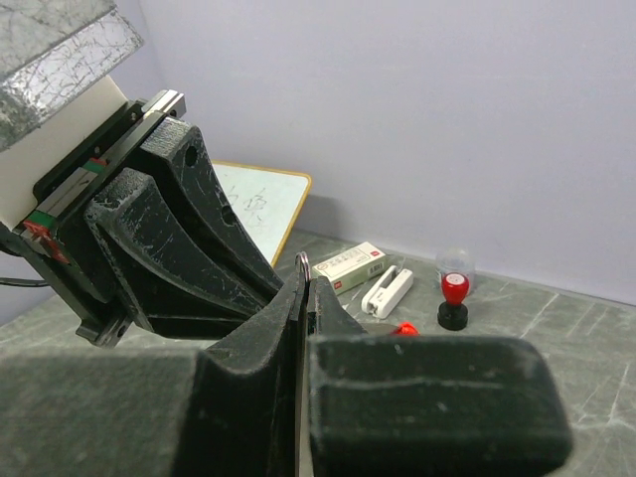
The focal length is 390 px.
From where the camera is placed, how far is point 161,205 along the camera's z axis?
13.6cm

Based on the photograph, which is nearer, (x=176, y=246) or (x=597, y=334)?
(x=176, y=246)

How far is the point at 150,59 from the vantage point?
812 millimetres

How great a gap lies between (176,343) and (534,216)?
22.31 inches

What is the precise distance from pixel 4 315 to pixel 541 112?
90.0cm

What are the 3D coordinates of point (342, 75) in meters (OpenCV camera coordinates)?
(0.027, -0.259, 0.629)

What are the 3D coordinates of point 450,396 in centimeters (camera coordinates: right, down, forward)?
(1.0, 1.3, 3.1)

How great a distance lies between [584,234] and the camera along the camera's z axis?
0.554 m

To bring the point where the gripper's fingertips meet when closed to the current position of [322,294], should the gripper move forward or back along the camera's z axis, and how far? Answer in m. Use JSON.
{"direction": "back", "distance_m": 0.030}

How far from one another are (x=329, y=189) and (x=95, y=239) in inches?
25.34

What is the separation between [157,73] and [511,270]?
803 millimetres

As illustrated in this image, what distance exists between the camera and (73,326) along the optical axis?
636mm

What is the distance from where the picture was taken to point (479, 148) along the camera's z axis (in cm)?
57.5

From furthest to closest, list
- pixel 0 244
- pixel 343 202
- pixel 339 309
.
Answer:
pixel 343 202 > pixel 0 244 > pixel 339 309

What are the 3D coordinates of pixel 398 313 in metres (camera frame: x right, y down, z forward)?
(0.109, 0.115, 0.579)

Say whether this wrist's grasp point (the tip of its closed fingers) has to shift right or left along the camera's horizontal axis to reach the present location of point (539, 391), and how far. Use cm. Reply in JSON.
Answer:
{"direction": "right", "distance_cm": 2.1}

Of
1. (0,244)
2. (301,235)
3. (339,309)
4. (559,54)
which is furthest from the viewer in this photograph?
(301,235)

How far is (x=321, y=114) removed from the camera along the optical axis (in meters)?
0.687

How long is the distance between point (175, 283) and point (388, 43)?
53.5 cm

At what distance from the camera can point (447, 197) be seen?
0.640 meters

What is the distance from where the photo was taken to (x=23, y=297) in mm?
685

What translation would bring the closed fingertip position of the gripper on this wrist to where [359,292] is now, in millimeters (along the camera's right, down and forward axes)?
(57, 74, 479)

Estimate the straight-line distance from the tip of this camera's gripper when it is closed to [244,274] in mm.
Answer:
41

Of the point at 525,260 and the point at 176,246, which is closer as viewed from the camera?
the point at 176,246

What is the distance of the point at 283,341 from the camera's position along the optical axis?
0.085 m

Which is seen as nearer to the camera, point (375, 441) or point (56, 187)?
point (375, 441)
